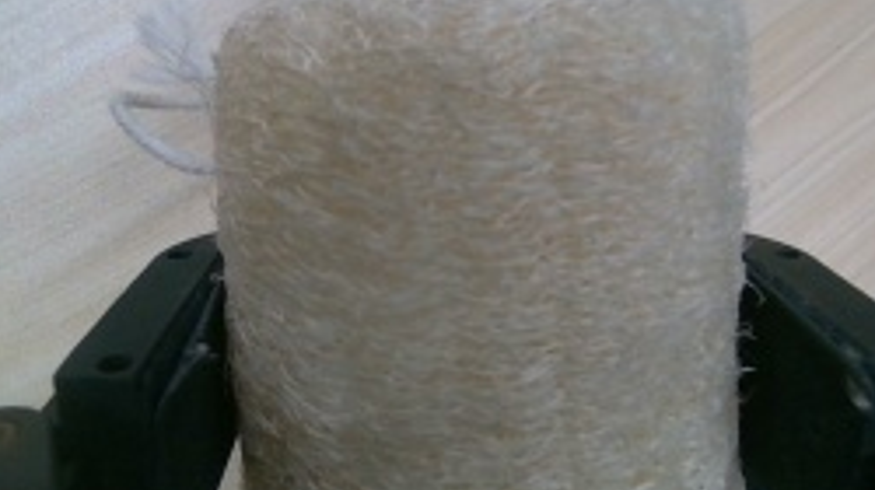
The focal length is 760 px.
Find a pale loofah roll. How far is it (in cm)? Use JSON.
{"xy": [481, 120], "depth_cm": 6.3}
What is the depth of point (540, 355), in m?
0.067
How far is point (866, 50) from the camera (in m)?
0.264
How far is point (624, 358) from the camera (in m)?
0.068
